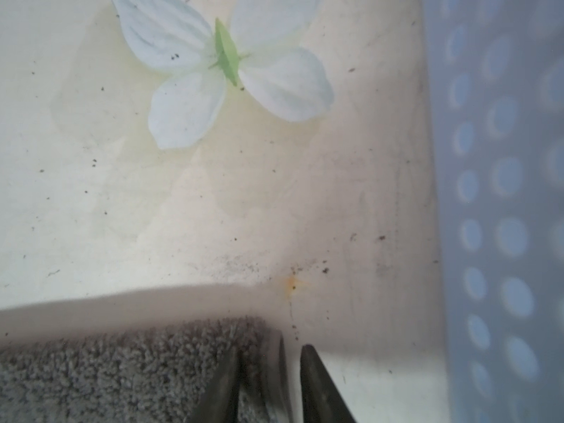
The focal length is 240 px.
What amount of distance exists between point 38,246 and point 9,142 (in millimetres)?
55

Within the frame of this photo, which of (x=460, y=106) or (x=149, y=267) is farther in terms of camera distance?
(x=149, y=267)

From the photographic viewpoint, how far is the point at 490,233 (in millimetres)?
70

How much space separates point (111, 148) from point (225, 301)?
91 millimetres

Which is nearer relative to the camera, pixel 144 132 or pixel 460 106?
pixel 460 106

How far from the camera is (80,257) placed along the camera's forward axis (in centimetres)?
11.5

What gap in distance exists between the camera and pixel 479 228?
7.5 cm

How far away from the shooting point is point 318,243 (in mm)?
106

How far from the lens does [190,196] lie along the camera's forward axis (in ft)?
0.366

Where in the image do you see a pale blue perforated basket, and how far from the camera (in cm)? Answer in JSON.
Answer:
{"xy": [524, 183], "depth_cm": 5.9}

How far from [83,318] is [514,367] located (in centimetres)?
16.9

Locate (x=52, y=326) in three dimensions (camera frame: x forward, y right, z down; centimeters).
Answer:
(11.4, -11.9, 5.6)

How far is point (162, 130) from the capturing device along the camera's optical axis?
0.376 ft

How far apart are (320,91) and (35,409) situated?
0.188 meters

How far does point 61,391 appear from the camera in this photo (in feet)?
0.324

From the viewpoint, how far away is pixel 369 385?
10.1cm

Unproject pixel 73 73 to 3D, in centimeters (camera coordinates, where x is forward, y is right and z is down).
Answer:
(12.0, -10.7, -6.6)
